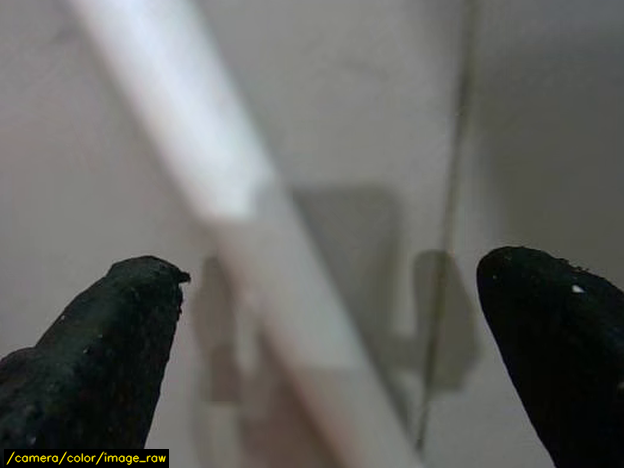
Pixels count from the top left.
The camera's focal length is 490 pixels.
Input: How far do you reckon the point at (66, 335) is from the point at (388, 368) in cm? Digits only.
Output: 11.2
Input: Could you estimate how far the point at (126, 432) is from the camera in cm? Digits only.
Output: 7.3
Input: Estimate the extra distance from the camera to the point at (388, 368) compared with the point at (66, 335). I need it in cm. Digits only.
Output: 9.0
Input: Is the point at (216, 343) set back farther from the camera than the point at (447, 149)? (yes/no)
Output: yes
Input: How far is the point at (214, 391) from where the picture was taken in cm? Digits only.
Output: 19.3
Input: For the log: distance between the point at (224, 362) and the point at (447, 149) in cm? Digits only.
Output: 11.2
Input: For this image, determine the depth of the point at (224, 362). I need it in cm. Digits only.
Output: 18.2
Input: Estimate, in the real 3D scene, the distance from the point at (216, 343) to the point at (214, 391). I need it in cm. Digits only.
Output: 2.7
